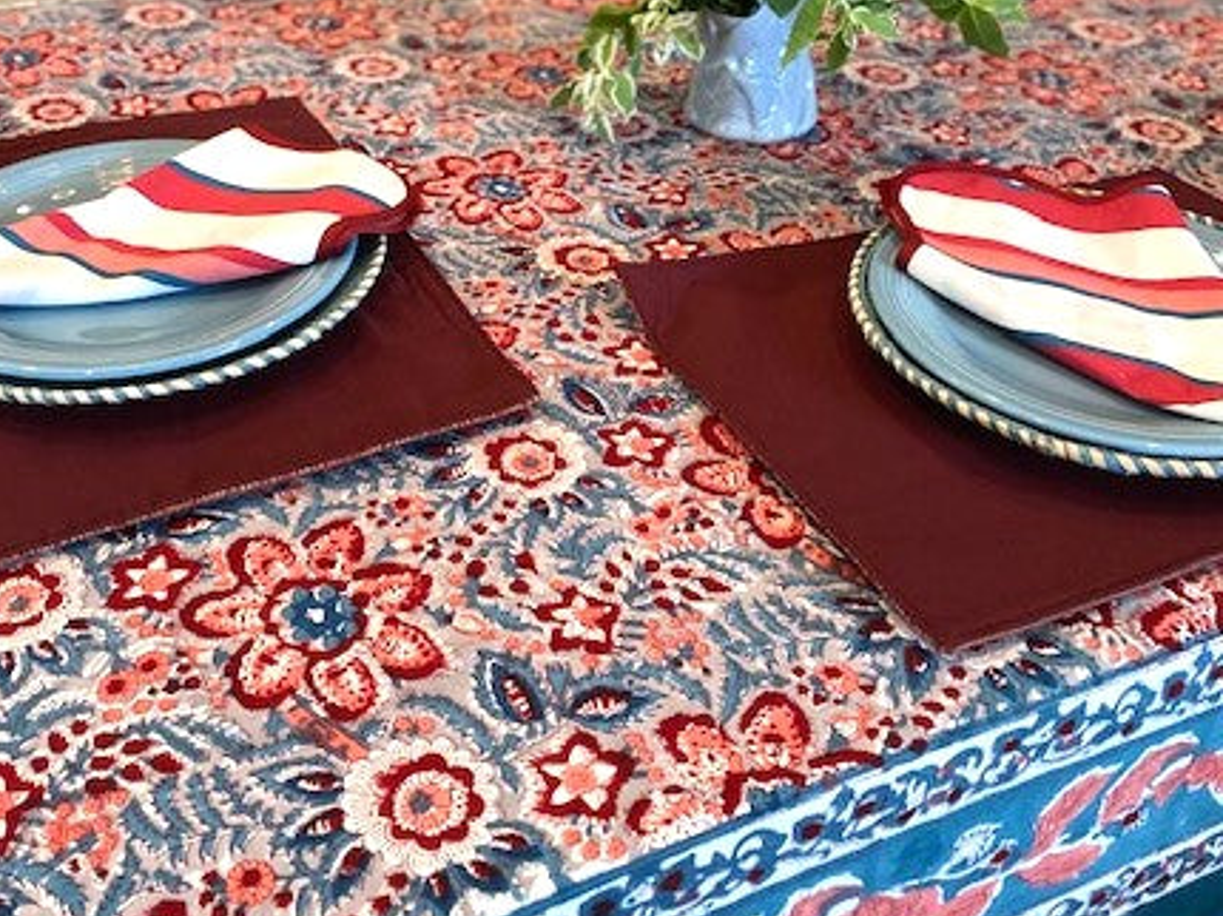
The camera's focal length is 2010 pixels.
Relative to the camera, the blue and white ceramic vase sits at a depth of 125.6cm.
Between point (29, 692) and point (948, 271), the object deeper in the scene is point (948, 271).
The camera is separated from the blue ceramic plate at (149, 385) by 99.1cm.
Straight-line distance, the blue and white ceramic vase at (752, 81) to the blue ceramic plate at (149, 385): 45.3cm.
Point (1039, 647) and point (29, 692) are 45.2cm apart.
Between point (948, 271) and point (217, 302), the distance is 38.3cm.
